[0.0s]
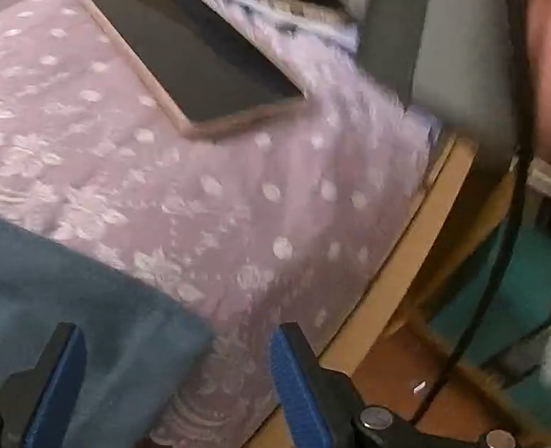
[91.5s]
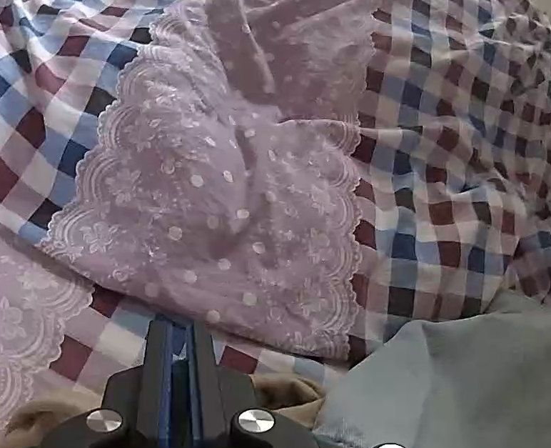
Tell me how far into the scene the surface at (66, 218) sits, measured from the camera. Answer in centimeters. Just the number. 28.3
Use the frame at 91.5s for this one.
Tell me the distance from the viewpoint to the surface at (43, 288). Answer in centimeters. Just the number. 25.3
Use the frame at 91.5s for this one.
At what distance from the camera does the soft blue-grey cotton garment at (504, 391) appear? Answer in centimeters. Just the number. 30.3
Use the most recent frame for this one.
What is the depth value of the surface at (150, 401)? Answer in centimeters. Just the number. 8.3
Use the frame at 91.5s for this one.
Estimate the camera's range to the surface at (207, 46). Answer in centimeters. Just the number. 38.6
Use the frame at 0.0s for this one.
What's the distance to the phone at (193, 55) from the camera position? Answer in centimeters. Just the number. 23.7
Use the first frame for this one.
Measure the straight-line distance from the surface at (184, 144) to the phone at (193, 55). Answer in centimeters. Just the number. 7.1
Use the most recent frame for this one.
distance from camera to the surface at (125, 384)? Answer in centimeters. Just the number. 9.1
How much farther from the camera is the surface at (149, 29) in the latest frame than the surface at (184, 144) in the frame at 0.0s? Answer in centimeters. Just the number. 15.8
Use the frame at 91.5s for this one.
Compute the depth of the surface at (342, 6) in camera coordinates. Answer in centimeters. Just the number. 44.9
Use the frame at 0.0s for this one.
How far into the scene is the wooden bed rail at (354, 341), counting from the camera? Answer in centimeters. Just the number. 23.9
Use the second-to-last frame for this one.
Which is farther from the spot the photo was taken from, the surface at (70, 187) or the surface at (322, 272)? surface at (322, 272)
